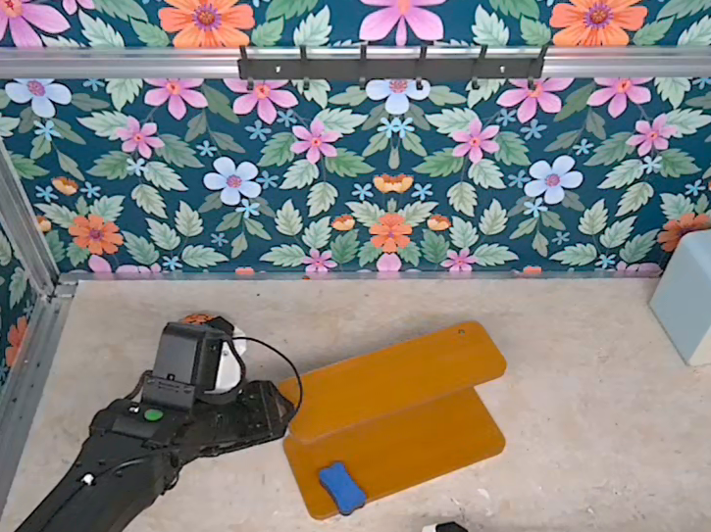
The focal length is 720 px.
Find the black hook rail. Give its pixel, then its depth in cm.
(304, 68), 93.6 cm
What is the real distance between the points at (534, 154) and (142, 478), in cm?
79.2
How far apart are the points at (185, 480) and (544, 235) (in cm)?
70.7
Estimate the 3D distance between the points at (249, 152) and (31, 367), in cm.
49.5
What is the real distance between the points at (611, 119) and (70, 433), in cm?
90.8
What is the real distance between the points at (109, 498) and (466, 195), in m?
0.794
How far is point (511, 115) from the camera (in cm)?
104.6
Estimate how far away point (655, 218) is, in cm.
118.2
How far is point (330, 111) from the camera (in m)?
1.032
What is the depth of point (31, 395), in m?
1.101
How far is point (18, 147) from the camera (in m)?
1.068
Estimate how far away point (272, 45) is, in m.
0.950
